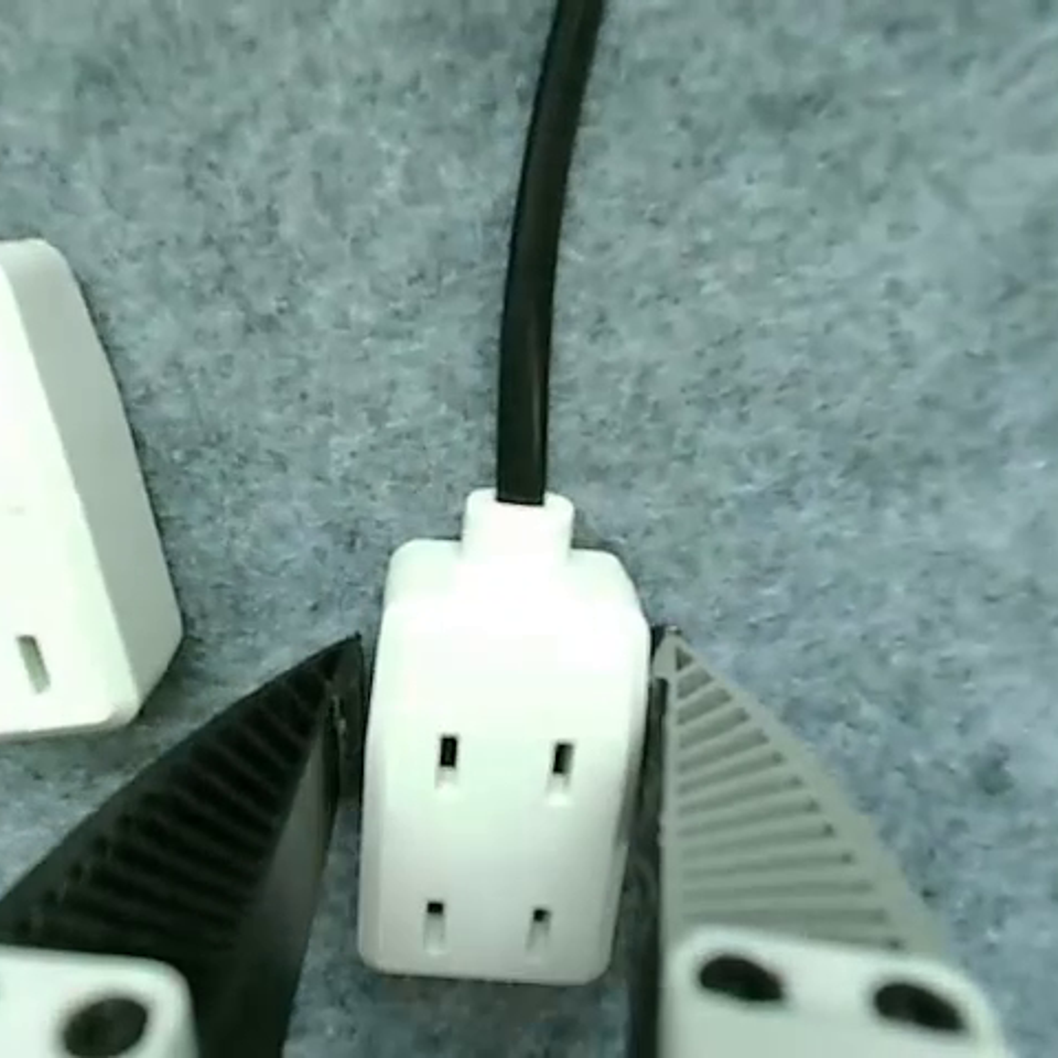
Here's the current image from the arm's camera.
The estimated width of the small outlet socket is 2.9 centimeters.
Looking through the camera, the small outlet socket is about 10.4 centimeters away.
